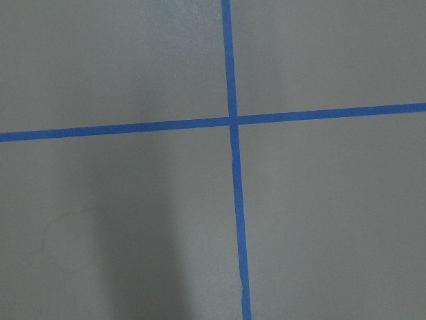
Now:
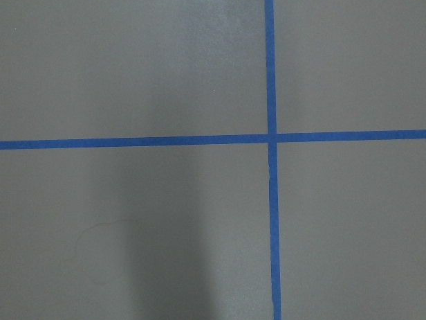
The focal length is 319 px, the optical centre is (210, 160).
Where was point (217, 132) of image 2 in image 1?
[179, 117]
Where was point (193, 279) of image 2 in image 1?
[162, 262]
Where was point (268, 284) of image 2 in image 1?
[236, 263]
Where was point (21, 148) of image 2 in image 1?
out of view
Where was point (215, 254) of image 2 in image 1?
[183, 237]
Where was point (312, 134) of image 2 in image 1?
[271, 115]
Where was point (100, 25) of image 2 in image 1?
[58, 16]
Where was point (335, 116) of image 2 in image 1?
[293, 96]
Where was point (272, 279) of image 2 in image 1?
[240, 258]
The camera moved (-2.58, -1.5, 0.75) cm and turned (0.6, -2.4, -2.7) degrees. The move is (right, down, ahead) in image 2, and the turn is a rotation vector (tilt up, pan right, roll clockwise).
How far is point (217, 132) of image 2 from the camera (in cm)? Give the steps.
In image 1: (179, 117)
Lens distortion: small
Corrected for the turn = (179, 117) rotated by (-0.6, 2.4, 2.7) degrees = (194, 119)
Parallax in x = 194 − 217 = -23 px
Pixels from centre = 194 − 210 = -16 px
Depth = (focal length × move right − pixels from centre × move ahead) ÷ parallax = (319 × (-2.58) − (-16) × 0.75) ÷ (-23) = (-823.02 − (-12)) ÷ (-23) = -811.02 ÷ (-23) = 35.3 cm
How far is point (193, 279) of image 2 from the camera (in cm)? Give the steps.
In image 1: (162, 262)
Lens distortion: small
Corrected for the turn = (162, 262) rotated by (-0.6, 2.4, 2.7) degrees = (171, 263)
Parallax in x = 171 − 193 = -22 px
Pixels from centre = 171 − 210 = -39 px
Depth = (focal length × move right − pixels from centre × move ahead) ÷ parallax = (319 × (-2.58) − (-39) × 0.75) ÷ (-22) = (-823.02 − (-29.25)) ÷ (-22) = -793.77 ÷ (-22) = 36.1 cm
